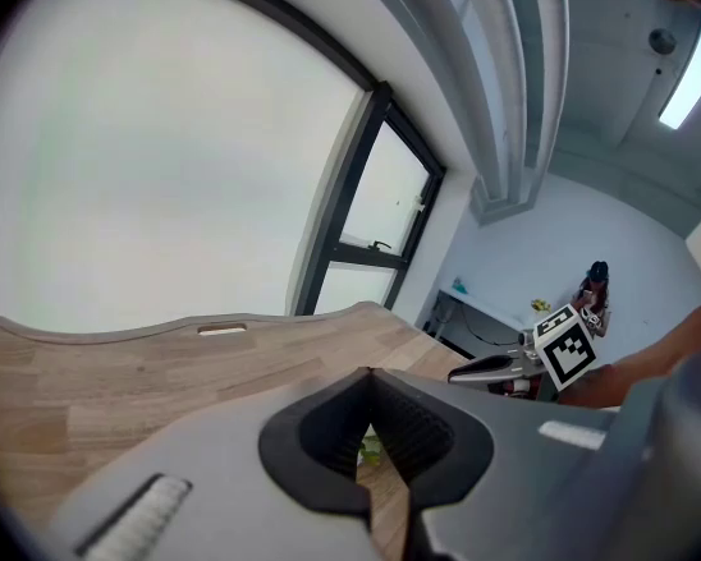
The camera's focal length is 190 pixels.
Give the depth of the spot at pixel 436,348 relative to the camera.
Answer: I'd estimate 685 mm.
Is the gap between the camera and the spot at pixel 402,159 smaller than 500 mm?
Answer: nope
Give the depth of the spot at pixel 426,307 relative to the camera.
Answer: It's about 1660 mm away.
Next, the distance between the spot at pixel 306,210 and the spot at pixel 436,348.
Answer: Straight line: 824 mm.
